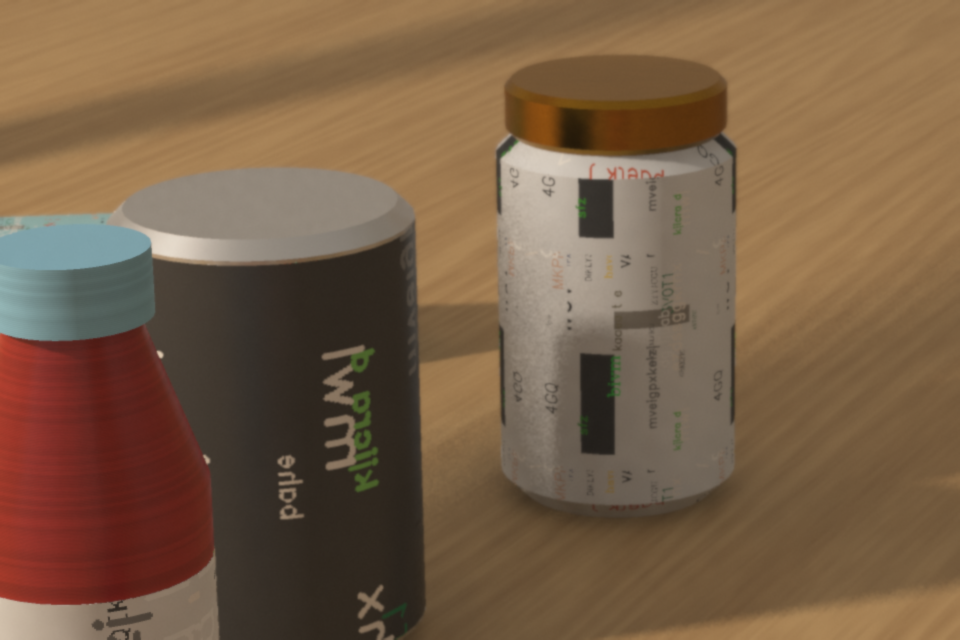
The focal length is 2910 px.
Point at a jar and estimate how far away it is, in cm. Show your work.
Location: (617, 284)
Endpoints: (616, 54), (616, 517)
Size in the image = 517 - 54 = 463 px
Real size: about 12.8 cm
Distance = focal length * real size / size in the image = 2910 * 12.8 / 463 = 80.4 cm
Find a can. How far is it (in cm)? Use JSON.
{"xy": [297, 391], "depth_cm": 67.4}
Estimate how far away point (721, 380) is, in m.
0.79
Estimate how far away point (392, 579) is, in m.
0.70
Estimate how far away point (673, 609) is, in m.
0.74
